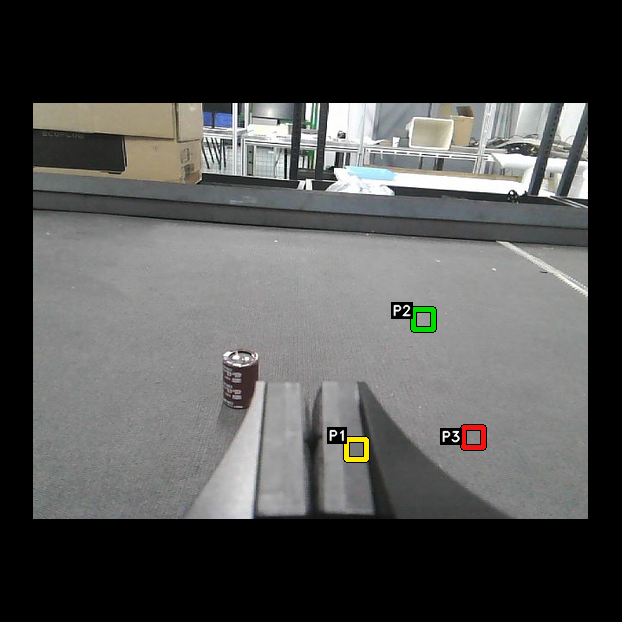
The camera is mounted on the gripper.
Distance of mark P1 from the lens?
8.7cm.
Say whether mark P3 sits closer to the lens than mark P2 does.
Yes.
